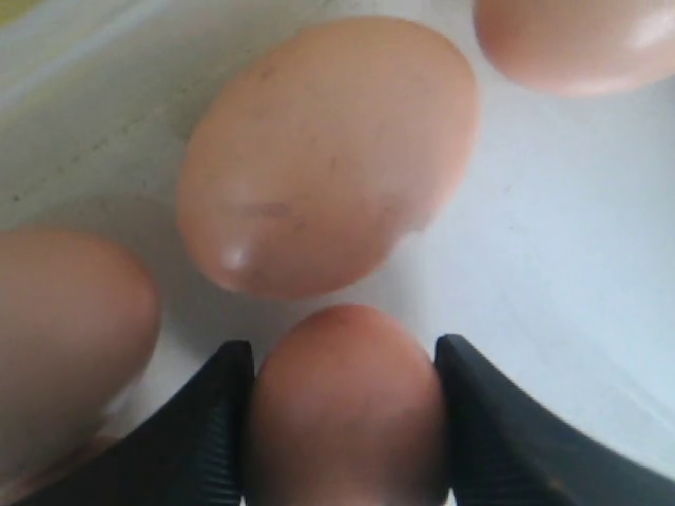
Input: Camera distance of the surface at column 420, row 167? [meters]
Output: 0.083 metres
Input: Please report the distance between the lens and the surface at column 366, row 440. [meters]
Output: 0.087 metres
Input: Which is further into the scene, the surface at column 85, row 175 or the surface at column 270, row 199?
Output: the surface at column 85, row 175
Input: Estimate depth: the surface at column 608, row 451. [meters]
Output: 0.072 metres
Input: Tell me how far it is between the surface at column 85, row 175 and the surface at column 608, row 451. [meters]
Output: 0.111 metres
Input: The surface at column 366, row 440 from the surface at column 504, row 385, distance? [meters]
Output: 0.027 metres
